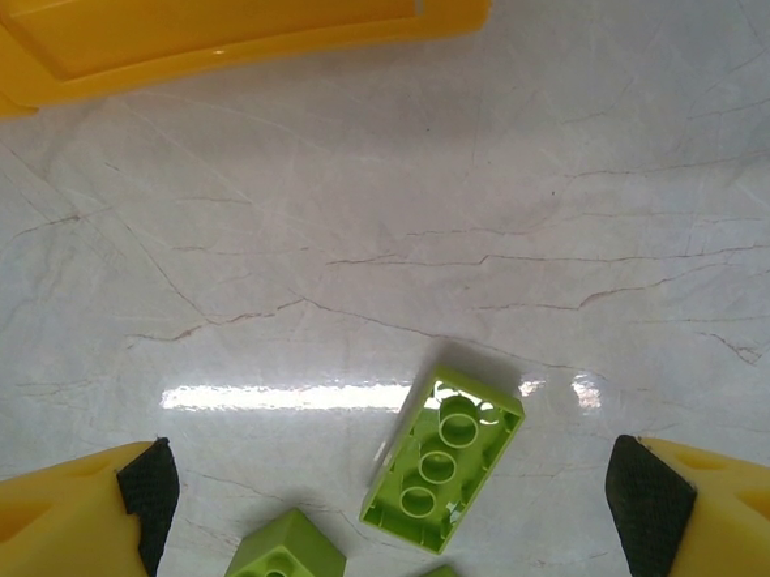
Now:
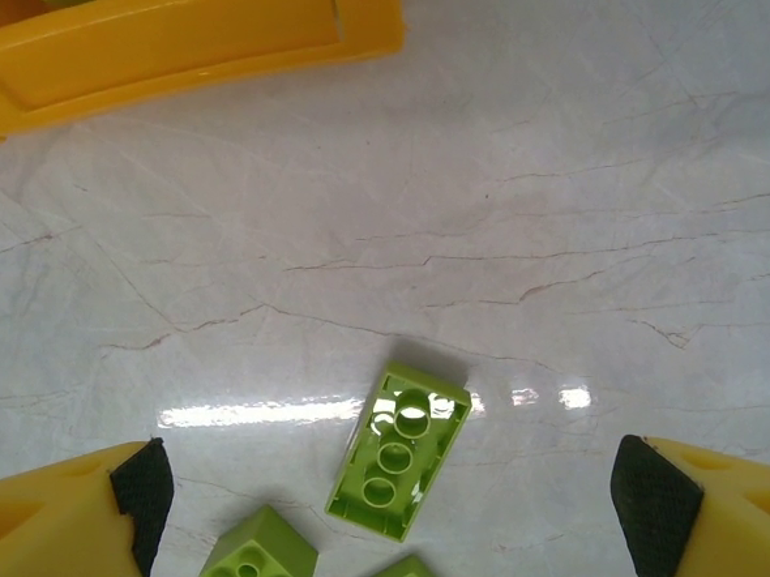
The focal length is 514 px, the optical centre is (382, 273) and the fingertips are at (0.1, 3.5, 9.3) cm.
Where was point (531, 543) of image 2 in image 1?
[572, 560]
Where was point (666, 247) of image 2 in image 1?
[745, 255]
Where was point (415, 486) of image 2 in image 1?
[455, 498]
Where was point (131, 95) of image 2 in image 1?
[178, 68]
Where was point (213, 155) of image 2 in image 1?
[257, 137]
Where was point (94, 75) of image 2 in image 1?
[140, 42]
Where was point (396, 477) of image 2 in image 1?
[437, 487]
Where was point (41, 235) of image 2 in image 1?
[67, 216]
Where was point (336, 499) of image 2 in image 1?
[372, 507]
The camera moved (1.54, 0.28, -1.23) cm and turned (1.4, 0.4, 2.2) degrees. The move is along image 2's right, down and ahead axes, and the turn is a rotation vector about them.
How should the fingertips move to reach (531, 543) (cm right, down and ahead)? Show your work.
Same point in image 1: (572, 560)
Lens distortion: small
Without the rotation = (572, 560) rotated by (-1.4, -0.4, -2.2) degrees = (582, 568)
Shift in x = 582 - 531 = 51 px
Pixels from centre = 582 - 382 = 200 px
Depth = (focal length * move right - pixels from centre * move ahead) / shift = (514 * 1.54 - 200 * (-1.23)) / 51 = (791.56 - (-246)) / 51 = 1037.56 / 51 = 20.3 cm
Right of the camera = (x - centre x) * depth / focal length = (531 - 382) * 20.3 / 514 = 5.9 cm
Down from the camera = (y - centre y) * depth / focal length = (543 - 273) * 20.3 / 514 = 10.7 cm
Offset = (right, down, depth) - fingertips = (5.9, 10.7, 20.3) - (0.1, 3.5, 9.3) = (5.8, 7.2, 11.0) cm
Between the fingers? no
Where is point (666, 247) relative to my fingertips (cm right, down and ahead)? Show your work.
Same point in image 1: (745, 255)
Lens distortion: small
Without the rotation = (745, 255) rotated by (-1.4, -0.4, -2.2) degrees = (739, 254)
Shift in x = 739 - 666 = 73 px
Pixels from centre = 739 - 382 = 357 px
Depth = (focal length * move right - pixels from centre * move ahead) / shift = (514 * 1.54 - 357 * (-1.23)) / 73 = (791.56 - (-439.11)) / 73 = 1230.67 / 73 = 16.9 cm
Right of the camera = (x - centre x) * depth / focal length = (666 - 382) * 16.9 / 514 = 9.3 cm
Down from the camera = (y - centre y) * depth / focal length = (247 - 273) * 16.9 / 514 = -0.9 cm
Offset = (right, down, depth) - fingertips = (9.3, -0.9, 16.9) - (0.1, 3.5, 9.3) = (9.2, -4.4, 7.6) cm
Between the fingers? no
